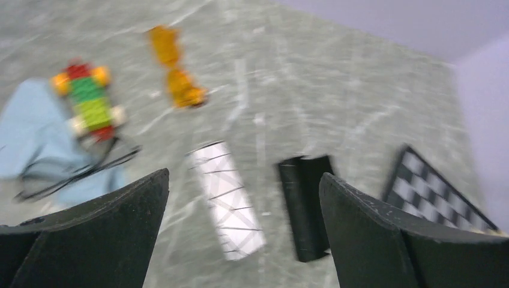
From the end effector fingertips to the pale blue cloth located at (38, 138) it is 12.4 in.
